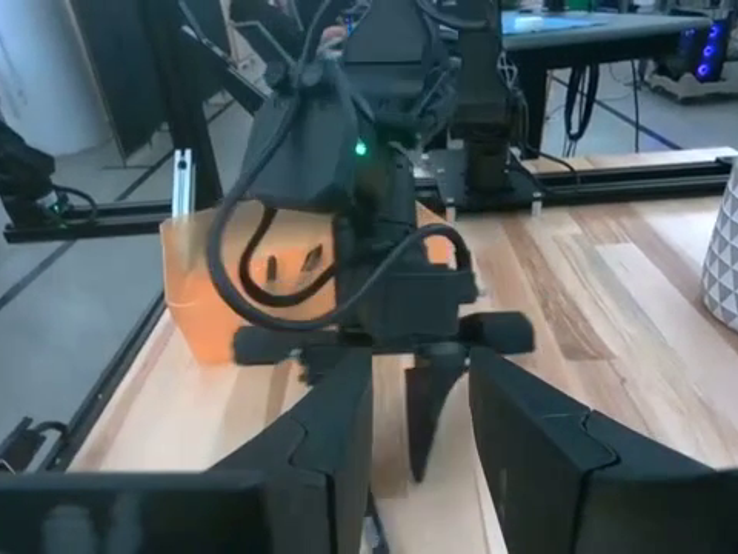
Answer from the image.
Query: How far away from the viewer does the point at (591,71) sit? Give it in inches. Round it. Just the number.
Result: 50
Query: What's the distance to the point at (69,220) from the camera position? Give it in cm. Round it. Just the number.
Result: 67
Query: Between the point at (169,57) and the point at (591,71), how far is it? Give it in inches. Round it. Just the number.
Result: 44
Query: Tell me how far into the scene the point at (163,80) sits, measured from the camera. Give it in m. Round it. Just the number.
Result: 0.55
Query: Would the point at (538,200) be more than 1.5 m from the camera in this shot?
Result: No
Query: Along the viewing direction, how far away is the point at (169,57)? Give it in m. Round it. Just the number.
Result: 0.54
